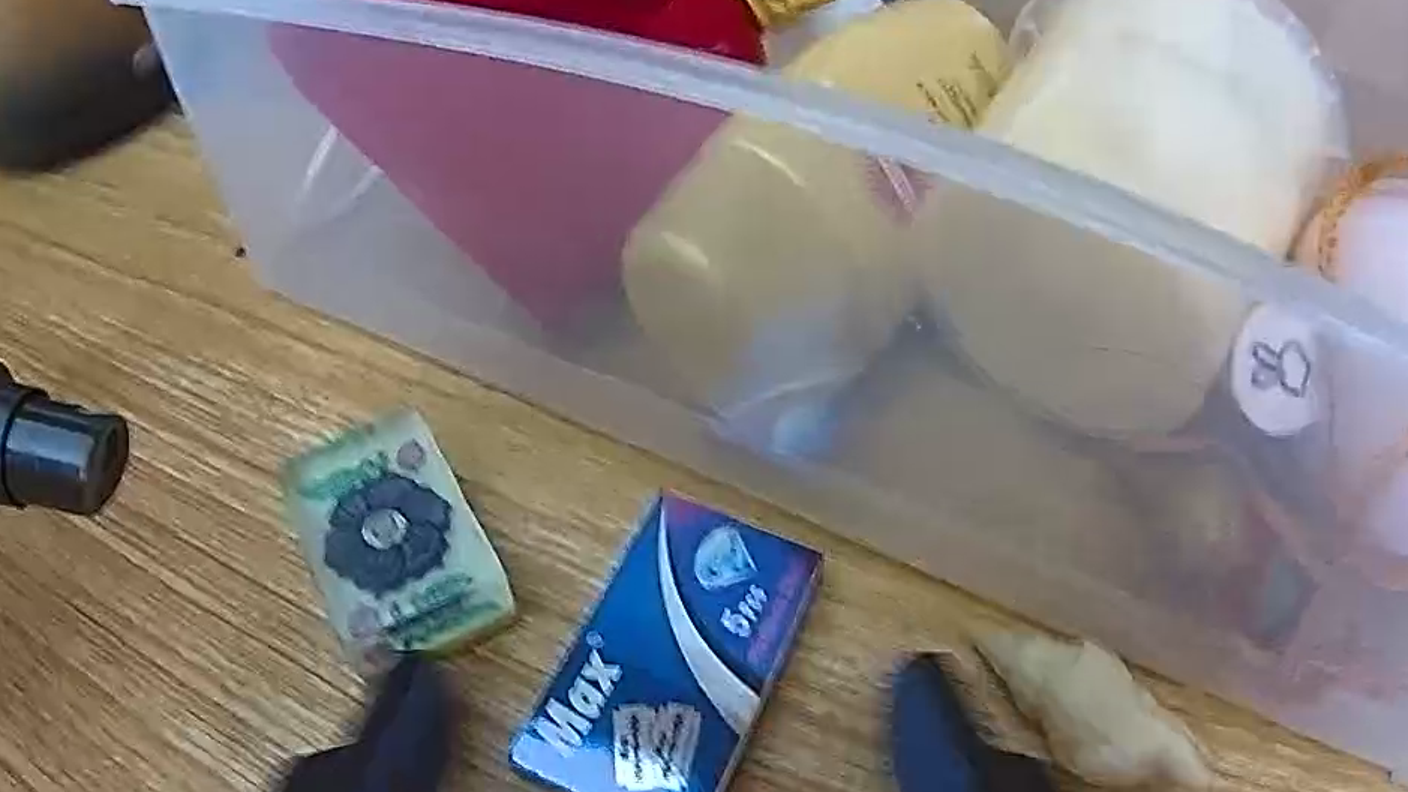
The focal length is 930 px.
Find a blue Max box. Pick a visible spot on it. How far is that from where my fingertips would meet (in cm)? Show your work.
Where the fingertips would meet: pixel (669, 702), depth ~ 12.9 cm
Blue Max box: pixel (668, 666), depth ~ 12.0 cm
Forward = object depth - fingertip depth = 12.0 - 12.9 = -0.9 cm
Right of the fingertips ~ 0.0 cm
Down from the fingertips ~ -0.7 cm
Straight-line distance = sqrt(forward**2 + right**2 + down**2) = sqrt((-0.9)**2 + 0.0**2 + (-0.7)**2) = 1.1 cm
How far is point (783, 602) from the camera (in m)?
0.127
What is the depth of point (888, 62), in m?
0.153
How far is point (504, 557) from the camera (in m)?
0.140
